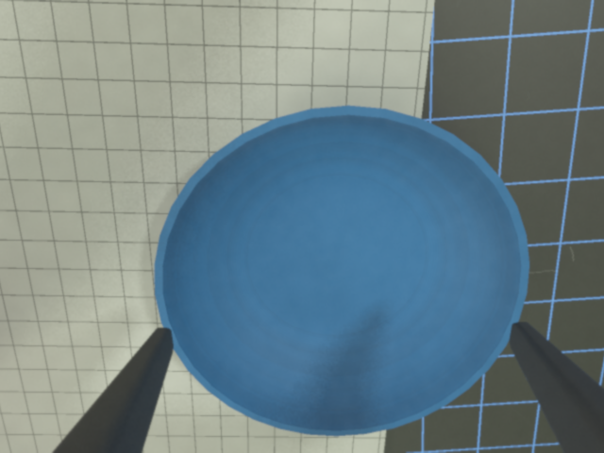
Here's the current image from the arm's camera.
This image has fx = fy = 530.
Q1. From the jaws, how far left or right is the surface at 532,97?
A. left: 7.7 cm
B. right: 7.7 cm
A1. B

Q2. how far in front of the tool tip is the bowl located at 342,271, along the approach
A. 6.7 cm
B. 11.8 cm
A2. A

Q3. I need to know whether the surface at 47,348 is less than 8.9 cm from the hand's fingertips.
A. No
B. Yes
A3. A

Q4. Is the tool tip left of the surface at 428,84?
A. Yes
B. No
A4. A

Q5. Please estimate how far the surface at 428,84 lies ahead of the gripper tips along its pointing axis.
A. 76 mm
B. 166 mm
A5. A

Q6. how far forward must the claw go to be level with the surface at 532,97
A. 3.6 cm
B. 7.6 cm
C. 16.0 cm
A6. B

